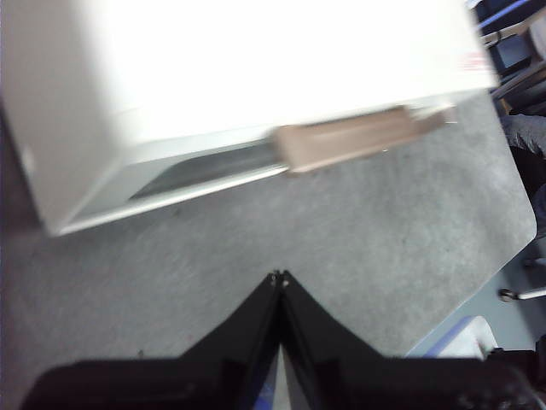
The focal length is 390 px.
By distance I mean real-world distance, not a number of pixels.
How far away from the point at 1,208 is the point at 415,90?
30.6 cm

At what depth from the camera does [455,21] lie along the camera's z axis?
0.326 metres

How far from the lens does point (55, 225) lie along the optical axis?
0.850 feet

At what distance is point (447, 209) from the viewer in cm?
64.6

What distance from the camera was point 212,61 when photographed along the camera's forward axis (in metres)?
0.167

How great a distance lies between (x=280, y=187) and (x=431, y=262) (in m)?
0.282

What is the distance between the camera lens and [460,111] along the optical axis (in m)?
0.776

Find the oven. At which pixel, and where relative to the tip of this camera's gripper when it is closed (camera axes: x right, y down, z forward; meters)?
[257, 95], offset (-0.011, -0.081, 0.057)

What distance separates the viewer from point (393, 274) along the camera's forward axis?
52.1 cm

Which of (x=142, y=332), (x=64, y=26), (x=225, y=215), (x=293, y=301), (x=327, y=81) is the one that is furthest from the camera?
(x=225, y=215)

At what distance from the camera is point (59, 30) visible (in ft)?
0.483

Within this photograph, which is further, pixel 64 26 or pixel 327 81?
pixel 327 81

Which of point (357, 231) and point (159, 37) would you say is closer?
point (159, 37)

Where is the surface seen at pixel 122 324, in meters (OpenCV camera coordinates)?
(-0.125, 0.094, 0.310)

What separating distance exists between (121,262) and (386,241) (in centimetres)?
34.7

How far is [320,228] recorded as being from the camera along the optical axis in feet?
1.529

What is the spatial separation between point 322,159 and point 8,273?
23.6 centimetres

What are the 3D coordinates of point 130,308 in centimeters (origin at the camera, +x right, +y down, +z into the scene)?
(-12.1, 8.4, 31.7)
